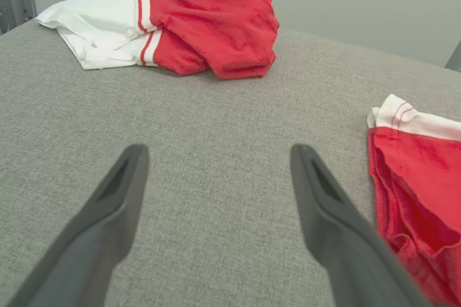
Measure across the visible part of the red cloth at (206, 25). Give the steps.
Actual span ≈ 11.6 cm
Edges: (152, 24), (278, 28)
Span in pixels = √((278 − 152)² + (28 − 24)²) = 126 px
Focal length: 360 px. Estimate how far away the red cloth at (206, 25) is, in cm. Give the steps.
Distance from the camera = focal length × actual span / span in pixels = 360 × 11.6 / 126 = 33.1 cm
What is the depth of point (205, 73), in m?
0.32
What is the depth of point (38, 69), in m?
0.31
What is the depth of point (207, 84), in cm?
31.0
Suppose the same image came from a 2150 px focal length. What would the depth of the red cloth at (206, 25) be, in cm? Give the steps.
Distance from the camera = focal length × actual span / span in pixels = 2150 × 11.6 / 126 = 197.9 cm
